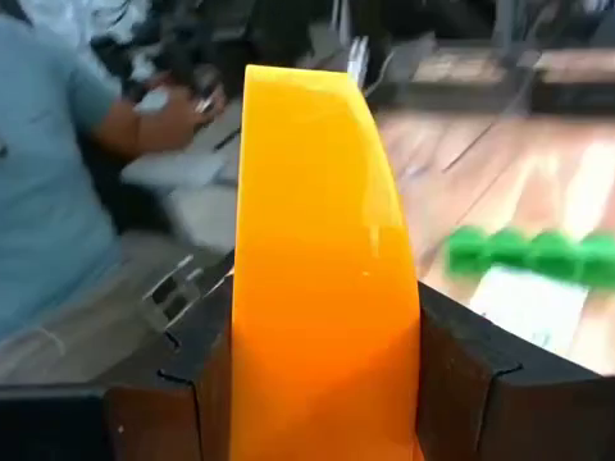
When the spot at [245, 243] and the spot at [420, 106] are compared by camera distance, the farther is the spot at [420, 106].
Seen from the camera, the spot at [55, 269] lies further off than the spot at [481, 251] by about 32.5 centimeters.
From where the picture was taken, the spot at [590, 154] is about 44.9 centimeters away.
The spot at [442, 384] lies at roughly 7.6 centimeters from the camera.
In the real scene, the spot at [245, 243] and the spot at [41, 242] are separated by 71.2 centimeters, point to point.
